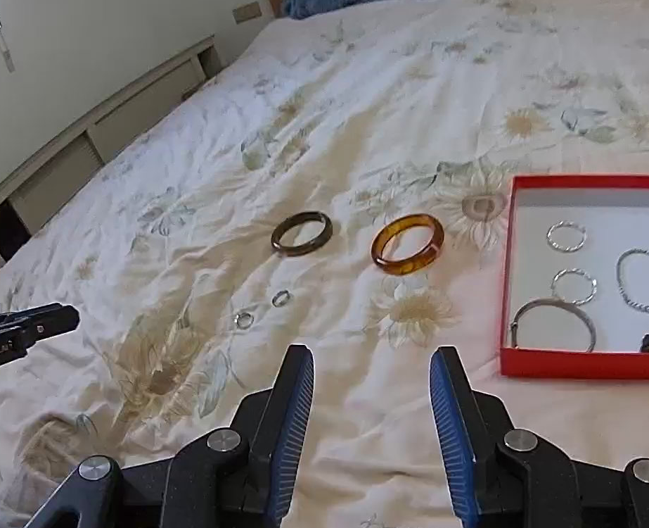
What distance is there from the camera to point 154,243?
59.8cm

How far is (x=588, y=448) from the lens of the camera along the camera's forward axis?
230 mm

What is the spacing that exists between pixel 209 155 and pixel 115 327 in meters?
0.478

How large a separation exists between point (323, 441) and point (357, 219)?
273 millimetres

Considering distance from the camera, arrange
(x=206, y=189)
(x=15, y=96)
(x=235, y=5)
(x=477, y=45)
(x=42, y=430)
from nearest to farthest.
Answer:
1. (x=42, y=430)
2. (x=206, y=189)
3. (x=477, y=45)
4. (x=15, y=96)
5. (x=235, y=5)

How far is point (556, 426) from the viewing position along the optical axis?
251 mm

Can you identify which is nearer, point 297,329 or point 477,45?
point 297,329

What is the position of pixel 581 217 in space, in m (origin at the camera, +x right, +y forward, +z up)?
(0.254, 0.375, 0.045)

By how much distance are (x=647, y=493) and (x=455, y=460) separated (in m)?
0.042

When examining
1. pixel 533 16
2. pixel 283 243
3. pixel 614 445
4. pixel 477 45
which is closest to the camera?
pixel 614 445

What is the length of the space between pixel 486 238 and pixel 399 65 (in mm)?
627

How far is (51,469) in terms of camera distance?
0.329m

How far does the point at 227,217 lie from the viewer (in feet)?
1.978

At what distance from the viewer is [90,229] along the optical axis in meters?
0.781

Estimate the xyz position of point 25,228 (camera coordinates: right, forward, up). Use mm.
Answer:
(-1166, 1389, 122)

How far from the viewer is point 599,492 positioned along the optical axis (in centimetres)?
6.4

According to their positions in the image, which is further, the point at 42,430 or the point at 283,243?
the point at 283,243

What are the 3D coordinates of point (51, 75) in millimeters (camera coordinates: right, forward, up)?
(-1112, 1363, 723)

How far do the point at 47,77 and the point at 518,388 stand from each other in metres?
1.837

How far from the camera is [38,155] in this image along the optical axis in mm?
1381

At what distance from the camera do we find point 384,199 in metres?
0.513

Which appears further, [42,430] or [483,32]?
[483,32]

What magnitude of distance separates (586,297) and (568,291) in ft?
0.055
